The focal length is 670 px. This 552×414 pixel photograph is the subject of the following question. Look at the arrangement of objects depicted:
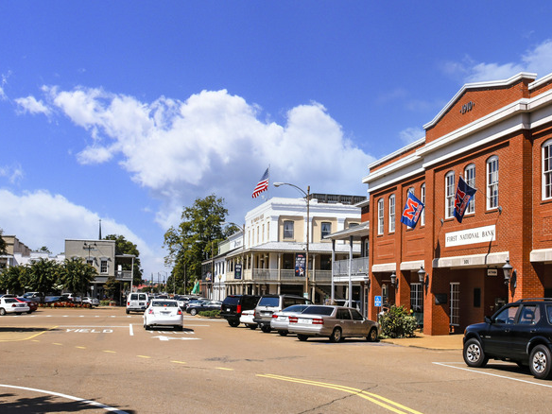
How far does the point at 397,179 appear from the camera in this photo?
112 ft

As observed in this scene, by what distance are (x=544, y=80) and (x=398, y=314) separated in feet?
35.6

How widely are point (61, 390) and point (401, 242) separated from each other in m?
23.8

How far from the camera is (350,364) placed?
16.5m

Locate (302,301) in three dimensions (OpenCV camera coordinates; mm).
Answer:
(1355, 4762, 33691)

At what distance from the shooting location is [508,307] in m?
15.3

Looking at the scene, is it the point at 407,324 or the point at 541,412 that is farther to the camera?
the point at 407,324

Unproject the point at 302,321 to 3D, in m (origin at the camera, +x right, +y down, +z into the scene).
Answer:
(1.02, 4.31, 25.25)

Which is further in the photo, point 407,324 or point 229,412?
point 407,324

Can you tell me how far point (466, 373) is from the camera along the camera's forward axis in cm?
1466

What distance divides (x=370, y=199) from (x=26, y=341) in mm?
20928

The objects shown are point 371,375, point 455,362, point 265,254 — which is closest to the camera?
point 371,375

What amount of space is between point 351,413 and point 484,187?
59.6ft

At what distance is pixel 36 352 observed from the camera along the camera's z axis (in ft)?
62.0

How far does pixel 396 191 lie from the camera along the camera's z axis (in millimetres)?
34383

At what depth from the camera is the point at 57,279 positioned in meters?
74.1

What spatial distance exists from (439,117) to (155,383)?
2072 centimetres

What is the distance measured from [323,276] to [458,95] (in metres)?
33.3

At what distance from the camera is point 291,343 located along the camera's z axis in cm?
2420

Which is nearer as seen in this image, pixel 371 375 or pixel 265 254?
pixel 371 375

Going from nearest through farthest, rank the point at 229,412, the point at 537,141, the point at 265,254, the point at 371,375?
the point at 229,412, the point at 371,375, the point at 537,141, the point at 265,254

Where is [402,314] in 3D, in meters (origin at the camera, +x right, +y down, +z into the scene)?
(5.25, 4.46, 27.79)

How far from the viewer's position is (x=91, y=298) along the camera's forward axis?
75.5 meters
